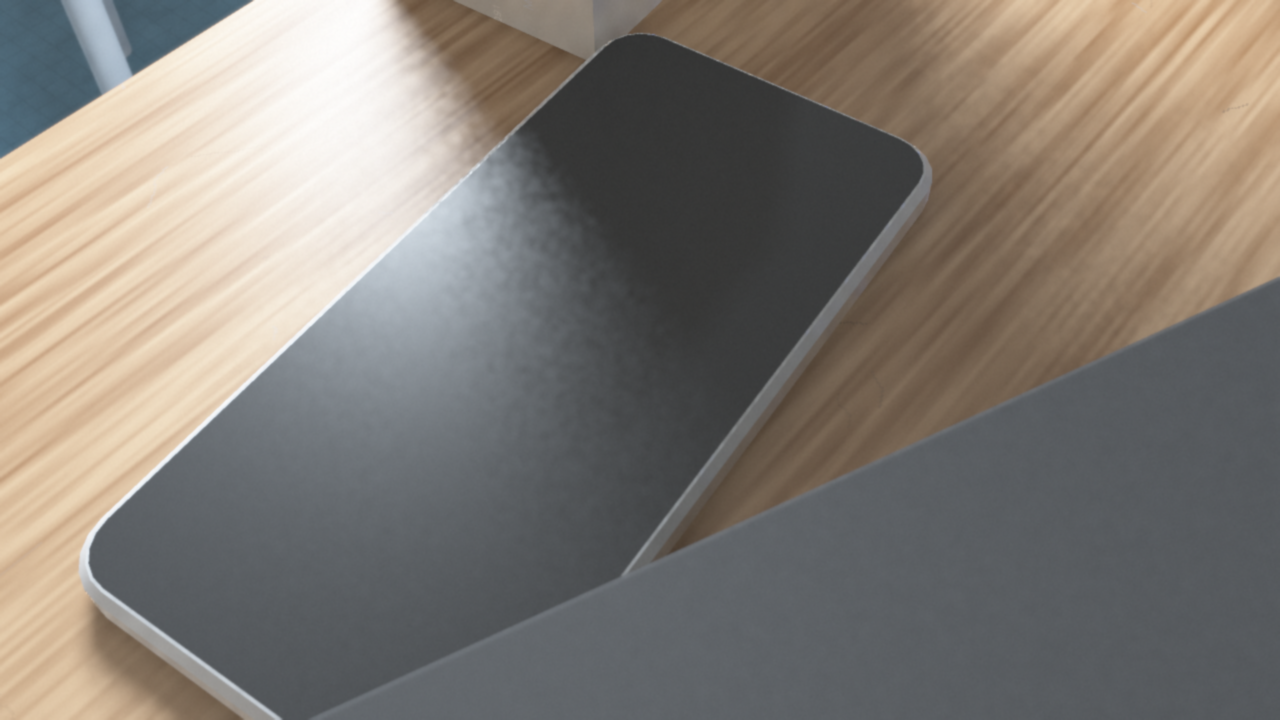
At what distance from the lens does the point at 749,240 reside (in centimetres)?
23.9

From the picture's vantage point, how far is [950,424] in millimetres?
224

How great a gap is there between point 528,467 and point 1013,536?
0.323 ft

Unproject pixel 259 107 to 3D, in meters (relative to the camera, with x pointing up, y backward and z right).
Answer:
(0.053, -0.274, -0.080)

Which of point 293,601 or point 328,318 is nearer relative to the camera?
point 293,601

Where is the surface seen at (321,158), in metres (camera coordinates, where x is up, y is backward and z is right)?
(0.041, -0.264, -0.065)

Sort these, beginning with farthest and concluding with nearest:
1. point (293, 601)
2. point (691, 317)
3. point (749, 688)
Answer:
point (691, 317)
point (293, 601)
point (749, 688)

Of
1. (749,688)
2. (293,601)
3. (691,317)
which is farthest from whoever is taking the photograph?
(691,317)

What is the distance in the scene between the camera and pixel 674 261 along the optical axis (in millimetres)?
236

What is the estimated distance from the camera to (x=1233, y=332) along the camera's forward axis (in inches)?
5.61

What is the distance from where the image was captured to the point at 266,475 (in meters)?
0.208

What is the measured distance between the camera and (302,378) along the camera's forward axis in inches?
8.67

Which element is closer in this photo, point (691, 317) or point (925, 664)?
point (925, 664)

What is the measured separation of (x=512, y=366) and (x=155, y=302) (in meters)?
0.072

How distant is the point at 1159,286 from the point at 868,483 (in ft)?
0.447

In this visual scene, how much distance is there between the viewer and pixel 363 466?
20.9 cm

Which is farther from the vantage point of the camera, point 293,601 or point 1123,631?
point 293,601

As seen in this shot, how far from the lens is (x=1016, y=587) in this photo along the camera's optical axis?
124 mm

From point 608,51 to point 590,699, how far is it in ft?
0.594

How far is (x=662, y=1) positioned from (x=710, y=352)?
0.107 m

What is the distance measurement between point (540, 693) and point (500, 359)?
0.361ft

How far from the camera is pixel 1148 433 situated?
13.4 centimetres

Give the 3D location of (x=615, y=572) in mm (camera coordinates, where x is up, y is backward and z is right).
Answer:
(-32, -198, -4)
